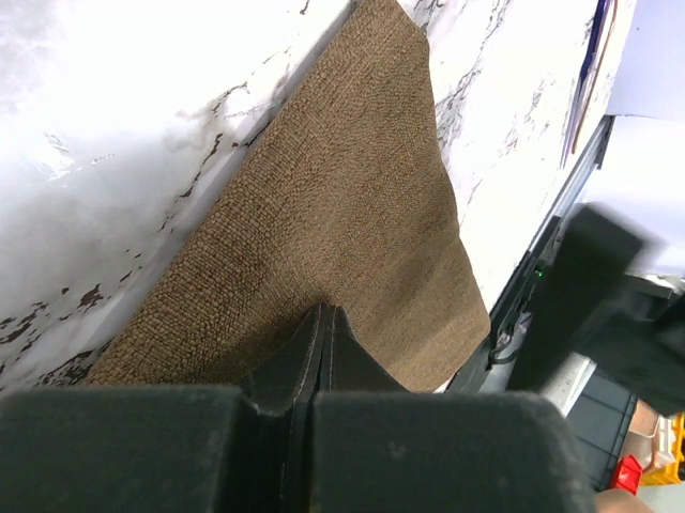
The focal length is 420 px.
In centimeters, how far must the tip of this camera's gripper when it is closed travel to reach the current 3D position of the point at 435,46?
10.8

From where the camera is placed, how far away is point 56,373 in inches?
3.30

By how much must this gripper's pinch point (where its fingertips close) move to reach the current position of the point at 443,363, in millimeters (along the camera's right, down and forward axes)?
(72, 49, 129)

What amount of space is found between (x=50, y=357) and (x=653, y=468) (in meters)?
2.731

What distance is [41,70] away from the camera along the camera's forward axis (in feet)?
0.214

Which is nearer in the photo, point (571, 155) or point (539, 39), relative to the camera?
point (539, 39)

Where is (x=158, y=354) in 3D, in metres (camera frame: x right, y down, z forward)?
(-0.044, 0.022, 0.098)

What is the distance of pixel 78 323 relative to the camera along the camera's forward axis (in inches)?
3.31

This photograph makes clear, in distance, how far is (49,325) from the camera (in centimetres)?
8.0

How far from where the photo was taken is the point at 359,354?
9.8cm

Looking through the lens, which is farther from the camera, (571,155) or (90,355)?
(571,155)

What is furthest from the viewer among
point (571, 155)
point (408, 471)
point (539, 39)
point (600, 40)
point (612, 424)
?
point (612, 424)

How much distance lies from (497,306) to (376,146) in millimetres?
350

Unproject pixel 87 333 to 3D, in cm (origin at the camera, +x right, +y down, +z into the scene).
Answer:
(-5.4, 1.5, 8.6)

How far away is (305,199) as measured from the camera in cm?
11.8

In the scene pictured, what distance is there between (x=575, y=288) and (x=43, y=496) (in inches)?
4.86

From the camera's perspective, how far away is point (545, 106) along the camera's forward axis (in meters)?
0.313

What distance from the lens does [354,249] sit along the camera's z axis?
151mm

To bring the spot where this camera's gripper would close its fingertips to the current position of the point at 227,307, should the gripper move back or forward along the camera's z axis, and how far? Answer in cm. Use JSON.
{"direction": "back", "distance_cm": 4.0}

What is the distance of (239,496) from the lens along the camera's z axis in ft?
0.142

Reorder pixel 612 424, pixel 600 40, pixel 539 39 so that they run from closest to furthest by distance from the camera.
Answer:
pixel 539 39
pixel 600 40
pixel 612 424

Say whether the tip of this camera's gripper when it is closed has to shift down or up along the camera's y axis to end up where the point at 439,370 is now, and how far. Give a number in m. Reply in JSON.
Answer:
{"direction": "down", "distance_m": 0.053}

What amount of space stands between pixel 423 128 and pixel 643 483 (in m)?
2.627

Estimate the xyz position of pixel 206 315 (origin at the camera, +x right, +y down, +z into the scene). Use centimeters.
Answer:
(-3.5, 1.4, 10.5)

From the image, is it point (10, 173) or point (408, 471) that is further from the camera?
point (10, 173)

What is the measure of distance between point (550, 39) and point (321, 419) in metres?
0.311

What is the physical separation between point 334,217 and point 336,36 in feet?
0.168
